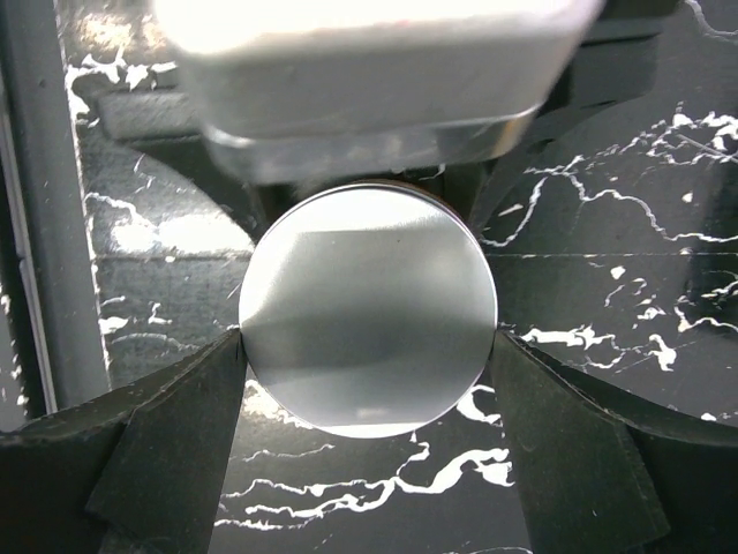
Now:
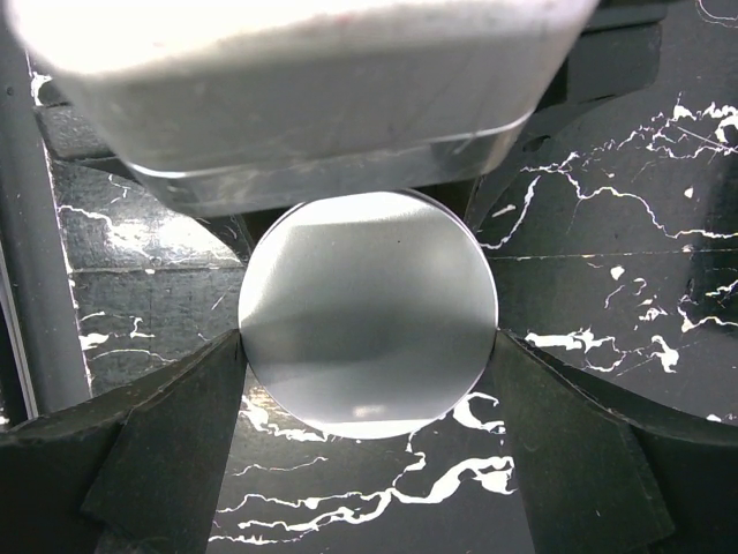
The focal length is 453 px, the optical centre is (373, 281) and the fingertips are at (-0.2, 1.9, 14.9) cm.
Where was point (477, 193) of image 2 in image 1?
[484, 192]
